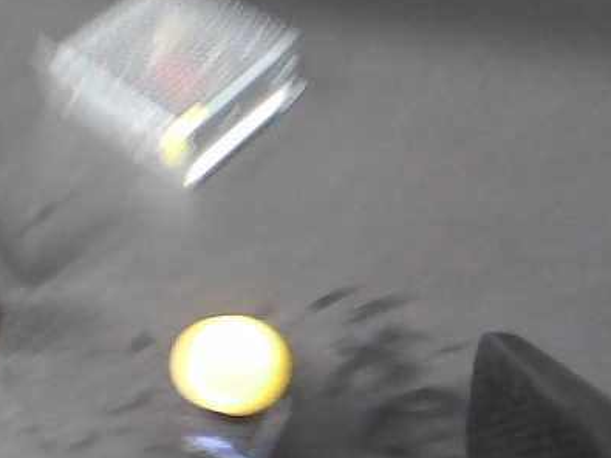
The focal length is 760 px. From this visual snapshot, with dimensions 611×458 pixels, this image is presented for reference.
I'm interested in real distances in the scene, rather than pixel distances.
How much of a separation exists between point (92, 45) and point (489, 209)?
0.249m

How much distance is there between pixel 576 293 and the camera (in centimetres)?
40.1

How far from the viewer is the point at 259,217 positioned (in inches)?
16.68

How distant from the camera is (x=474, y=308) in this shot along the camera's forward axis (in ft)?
1.291

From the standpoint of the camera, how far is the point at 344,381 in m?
0.368

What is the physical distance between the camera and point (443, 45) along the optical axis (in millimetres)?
510

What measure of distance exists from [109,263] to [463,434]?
19.4cm

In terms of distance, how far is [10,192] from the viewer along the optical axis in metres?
0.428

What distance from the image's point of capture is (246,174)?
442 mm

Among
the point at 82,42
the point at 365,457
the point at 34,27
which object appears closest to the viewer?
the point at 365,457

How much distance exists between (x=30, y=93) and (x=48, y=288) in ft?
0.496

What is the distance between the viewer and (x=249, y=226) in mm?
419

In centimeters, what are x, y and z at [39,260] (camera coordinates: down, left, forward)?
(1.7, 14.3, 40.2)

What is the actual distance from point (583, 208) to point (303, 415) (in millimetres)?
194

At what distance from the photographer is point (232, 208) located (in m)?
0.427

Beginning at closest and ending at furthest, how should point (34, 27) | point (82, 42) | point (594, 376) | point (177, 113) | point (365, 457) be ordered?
1. point (365, 457)
2. point (594, 376)
3. point (177, 113)
4. point (82, 42)
5. point (34, 27)

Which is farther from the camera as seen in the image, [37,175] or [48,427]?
[37,175]

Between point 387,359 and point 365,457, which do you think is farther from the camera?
point 387,359

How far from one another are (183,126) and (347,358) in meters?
0.150

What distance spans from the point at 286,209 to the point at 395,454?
0.143 m

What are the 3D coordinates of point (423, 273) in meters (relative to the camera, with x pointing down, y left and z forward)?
(0.023, -0.060, 0.405)

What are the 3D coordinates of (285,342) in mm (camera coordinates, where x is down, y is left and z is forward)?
(56, 10, 378)

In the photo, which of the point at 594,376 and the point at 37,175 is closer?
the point at 594,376
